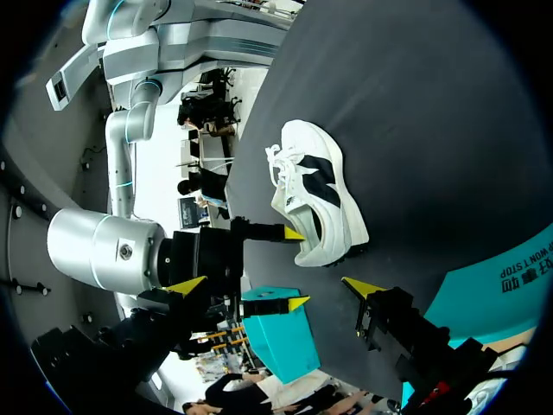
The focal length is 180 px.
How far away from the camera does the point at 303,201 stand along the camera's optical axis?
0.27m

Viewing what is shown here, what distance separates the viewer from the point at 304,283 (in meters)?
0.47

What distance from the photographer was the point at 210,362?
7.302 feet

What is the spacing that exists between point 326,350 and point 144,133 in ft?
2.87

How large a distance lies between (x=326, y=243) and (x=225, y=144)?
406.6cm

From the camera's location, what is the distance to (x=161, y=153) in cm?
316.3

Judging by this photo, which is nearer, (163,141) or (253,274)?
(253,274)

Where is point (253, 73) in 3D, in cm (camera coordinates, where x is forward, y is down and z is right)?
(229.5, -219.9, -34.4)

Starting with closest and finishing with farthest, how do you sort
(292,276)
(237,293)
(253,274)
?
(237,293), (292,276), (253,274)

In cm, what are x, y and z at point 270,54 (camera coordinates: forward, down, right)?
(60.3, -71.4, -1.9)

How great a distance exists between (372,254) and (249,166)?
592mm

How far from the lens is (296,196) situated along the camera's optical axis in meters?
0.28

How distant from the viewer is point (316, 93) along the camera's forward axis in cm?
31.8

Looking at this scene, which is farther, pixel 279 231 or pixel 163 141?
pixel 163 141

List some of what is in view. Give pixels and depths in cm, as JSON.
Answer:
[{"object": "shoe", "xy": [314, 202], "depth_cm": 26.3}]

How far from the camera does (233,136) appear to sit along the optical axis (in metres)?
3.40

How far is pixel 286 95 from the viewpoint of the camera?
16.36 inches

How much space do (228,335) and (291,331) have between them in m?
2.38
